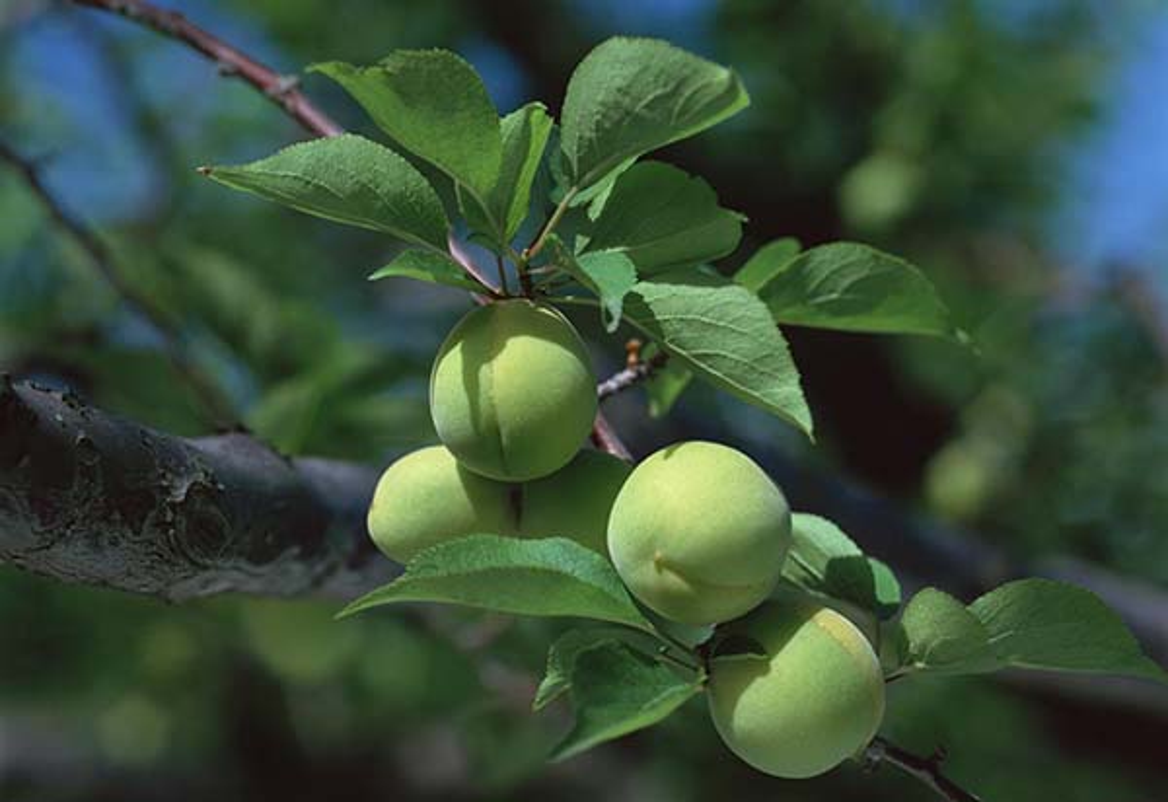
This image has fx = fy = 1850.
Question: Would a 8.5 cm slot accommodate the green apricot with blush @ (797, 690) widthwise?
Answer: Yep

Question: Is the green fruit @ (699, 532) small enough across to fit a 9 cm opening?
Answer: Yep

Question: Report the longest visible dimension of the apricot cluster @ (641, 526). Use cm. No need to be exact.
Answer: 12

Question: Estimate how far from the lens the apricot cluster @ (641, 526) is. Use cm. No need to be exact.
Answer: 39

